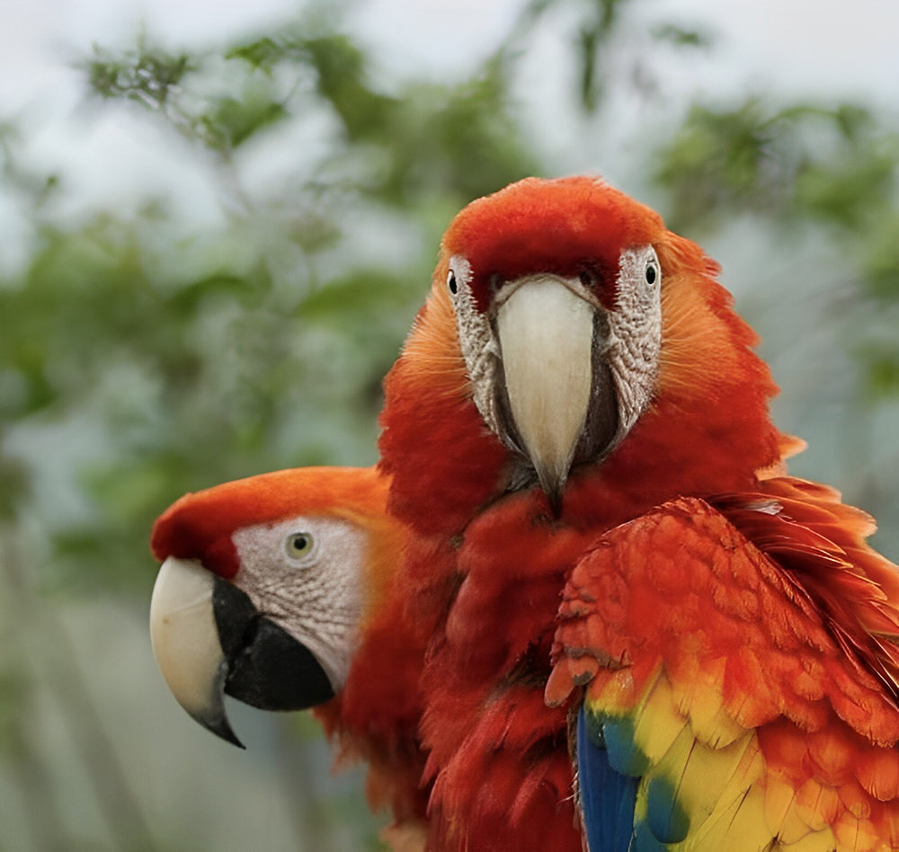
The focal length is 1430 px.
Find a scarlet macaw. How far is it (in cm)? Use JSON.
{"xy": [296, 618], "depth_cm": 43.3}
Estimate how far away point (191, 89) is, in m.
0.353
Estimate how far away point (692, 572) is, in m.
0.320
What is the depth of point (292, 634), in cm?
43.1
